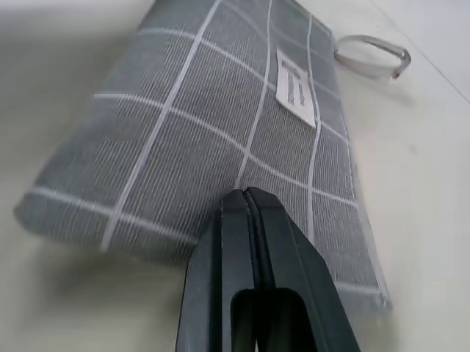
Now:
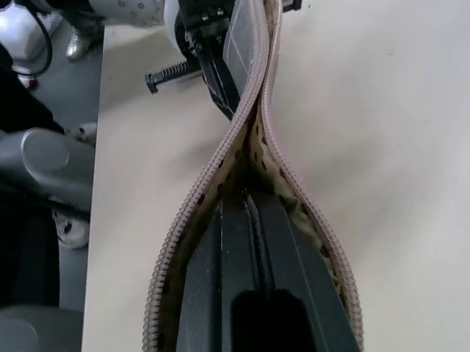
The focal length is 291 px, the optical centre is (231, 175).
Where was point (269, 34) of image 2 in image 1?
moved
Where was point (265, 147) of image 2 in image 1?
moved
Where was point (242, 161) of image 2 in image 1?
moved
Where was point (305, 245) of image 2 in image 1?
on the gripper
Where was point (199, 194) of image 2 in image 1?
moved
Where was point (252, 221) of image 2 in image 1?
on the gripper
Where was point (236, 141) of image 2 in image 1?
moved
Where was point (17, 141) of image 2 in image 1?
out of view
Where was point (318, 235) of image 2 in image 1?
on the gripper
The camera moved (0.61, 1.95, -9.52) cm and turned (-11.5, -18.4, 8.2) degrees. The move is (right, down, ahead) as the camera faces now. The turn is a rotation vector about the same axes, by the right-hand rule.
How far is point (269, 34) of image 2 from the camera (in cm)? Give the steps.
In image 1: it moved, so can't triangulate
Estimated depth ≈ 10.1 cm
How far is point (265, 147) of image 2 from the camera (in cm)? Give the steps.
In image 1: it moved, so can't triangulate
Estimated depth ≈ 8.7 cm
